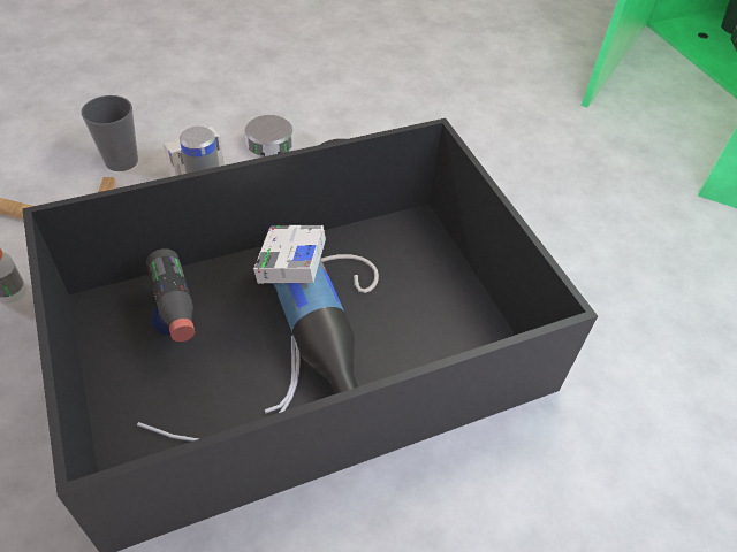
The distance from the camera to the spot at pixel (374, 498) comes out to 32 inches.
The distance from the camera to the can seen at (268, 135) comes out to 47 inches.
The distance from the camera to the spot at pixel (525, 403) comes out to 36 inches.
